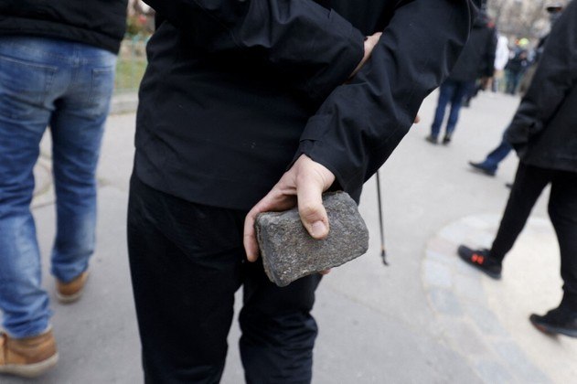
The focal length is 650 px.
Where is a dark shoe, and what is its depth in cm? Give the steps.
Location: (481, 261)
Endpoints: (459, 248), (500, 272)
Apparent size = √((500 - 459)² + (272 - 248)²) = 48 px
Actual size ≈ 28.2 cm
Distance = focal length · actual size / apparent size = 650 · 28.2 / 48 = 381.9 cm
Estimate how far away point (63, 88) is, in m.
2.503
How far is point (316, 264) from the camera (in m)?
1.888
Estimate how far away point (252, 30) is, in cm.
183.5
